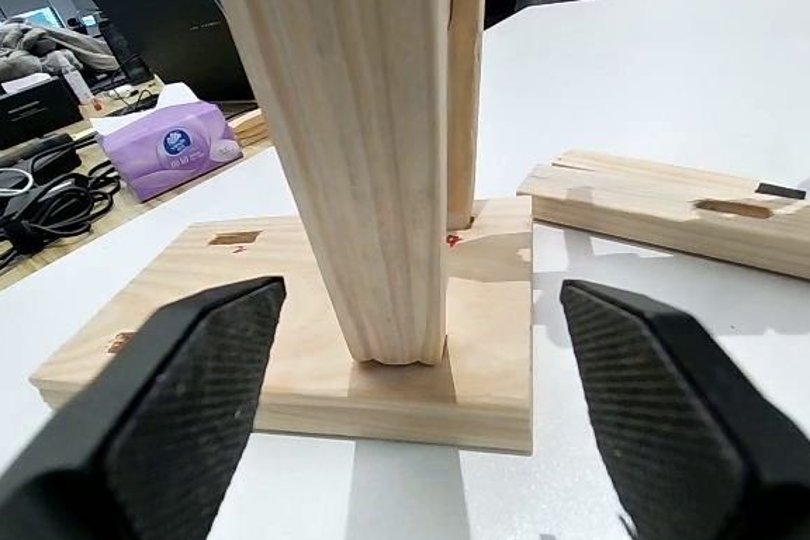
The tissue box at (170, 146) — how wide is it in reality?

My estimate is 7.9 centimeters.

